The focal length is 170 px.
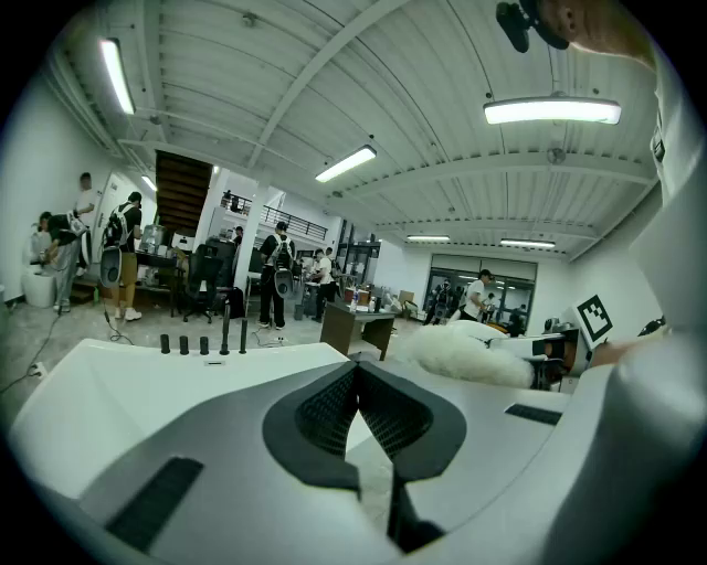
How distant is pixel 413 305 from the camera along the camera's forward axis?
16.501ft

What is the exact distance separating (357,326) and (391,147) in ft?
7.621

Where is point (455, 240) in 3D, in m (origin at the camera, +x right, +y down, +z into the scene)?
(3.064, -1.266, 4.572)

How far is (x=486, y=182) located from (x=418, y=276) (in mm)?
3327

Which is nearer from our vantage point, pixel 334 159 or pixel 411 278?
pixel 334 159

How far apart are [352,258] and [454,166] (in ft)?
13.331

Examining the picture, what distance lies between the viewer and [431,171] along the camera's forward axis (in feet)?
6.481

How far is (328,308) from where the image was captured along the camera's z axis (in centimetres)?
181.0

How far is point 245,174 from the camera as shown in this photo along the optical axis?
7.842 feet

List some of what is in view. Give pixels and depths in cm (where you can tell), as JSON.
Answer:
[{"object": "tub", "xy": [133, 386]}, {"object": "duster", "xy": [464, 355], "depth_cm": 17.1}]

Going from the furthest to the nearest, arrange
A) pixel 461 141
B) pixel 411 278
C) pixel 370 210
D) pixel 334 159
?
1. pixel 411 278
2. pixel 370 210
3. pixel 334 159
4. pixel 461 141

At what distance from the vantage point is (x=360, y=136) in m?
1.709

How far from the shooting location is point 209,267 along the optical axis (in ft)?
6.170

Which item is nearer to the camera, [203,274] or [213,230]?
[203,274]

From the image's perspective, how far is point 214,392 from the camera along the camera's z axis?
23.28 inches

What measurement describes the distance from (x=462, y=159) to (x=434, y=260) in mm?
3768

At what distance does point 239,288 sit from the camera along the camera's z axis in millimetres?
2630

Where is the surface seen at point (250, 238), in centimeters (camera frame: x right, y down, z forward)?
(-190.1, -77.0, 268.2)
